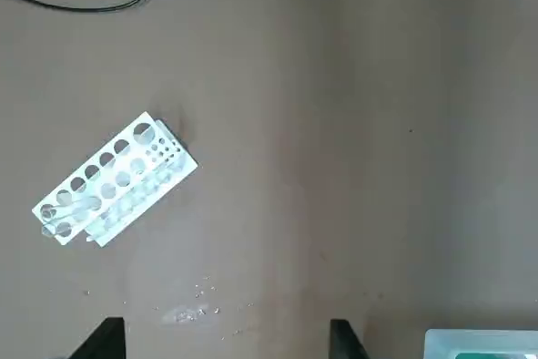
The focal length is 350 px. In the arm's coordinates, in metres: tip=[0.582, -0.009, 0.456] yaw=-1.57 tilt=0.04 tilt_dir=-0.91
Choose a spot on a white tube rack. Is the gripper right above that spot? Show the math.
White tube rack: at (116, 179)
Where the gripper would land: (239, 212)
Offset right in the image ≈ -0.176 m
Offset up in the image ≈ 0.059 m
Image right, in the arm's axes = (cos(yaw), sin(yaw)) = (cos(-1.57), sin(-1.57)) = (0.001, -1.000)
Image up, in the arm's axes = (-sin(yaw), cos(yaw)) = (1.000, 0.001)
Move = offset right × image right + offset up × image up = -0.176 × (0.001, -1.000) + 0.059 × (1.000, 0.001) = (0.059, 0.176) m
New position = tip + move = (0.582, -0.009) + (0.059, 0.176) = (0.641, 0.167) m
Length of the move = √(0.059² + 0.176²) = 0.186 m
Lined up (within 0.02 m)? 0.186 ≥ 0.02, so no
